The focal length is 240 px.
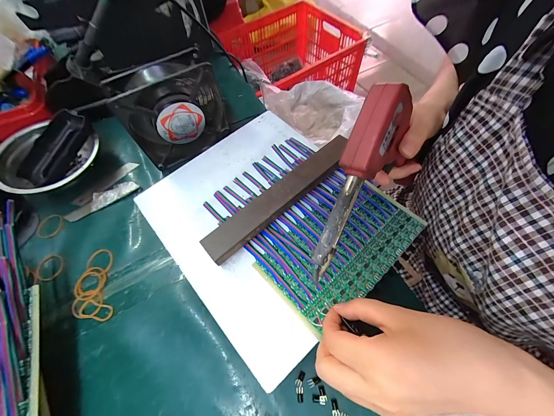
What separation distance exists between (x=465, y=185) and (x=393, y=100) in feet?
0.346

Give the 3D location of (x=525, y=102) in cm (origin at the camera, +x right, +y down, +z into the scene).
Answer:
(18.5, -7.8, 17.9)

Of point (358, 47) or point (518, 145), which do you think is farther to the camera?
point (358, 47)

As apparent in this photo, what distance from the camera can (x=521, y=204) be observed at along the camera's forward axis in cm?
16.7

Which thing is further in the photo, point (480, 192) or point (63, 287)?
point (63, 287)

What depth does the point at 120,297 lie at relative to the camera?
27.4 centimetres

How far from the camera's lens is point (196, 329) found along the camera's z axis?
0.840ft

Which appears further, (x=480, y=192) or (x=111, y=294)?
(x=111, y=294)

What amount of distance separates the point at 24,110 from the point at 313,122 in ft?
2.391

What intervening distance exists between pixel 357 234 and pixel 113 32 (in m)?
0.470

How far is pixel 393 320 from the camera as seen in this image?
174 millimetres

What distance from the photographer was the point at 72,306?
27.1 cm

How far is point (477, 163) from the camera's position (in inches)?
8.32

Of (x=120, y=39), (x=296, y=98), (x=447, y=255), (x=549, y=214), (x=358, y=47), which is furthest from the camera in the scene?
(x=358, y=47)

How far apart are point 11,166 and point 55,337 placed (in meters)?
0.232

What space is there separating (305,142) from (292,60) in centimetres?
161.2

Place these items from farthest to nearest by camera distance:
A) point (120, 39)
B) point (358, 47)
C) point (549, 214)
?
point (358, 47), point (120, 39), point (549, 214)

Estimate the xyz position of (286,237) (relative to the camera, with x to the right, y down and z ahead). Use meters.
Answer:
(0.010, 0.031, 0.260)

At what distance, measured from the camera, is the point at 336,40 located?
1.476 m

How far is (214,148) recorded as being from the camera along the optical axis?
0.327 metres

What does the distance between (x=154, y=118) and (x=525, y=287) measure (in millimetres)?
379

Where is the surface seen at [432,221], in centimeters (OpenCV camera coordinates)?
(16.6, 1.4, 25.7)

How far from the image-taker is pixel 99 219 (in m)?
0.320
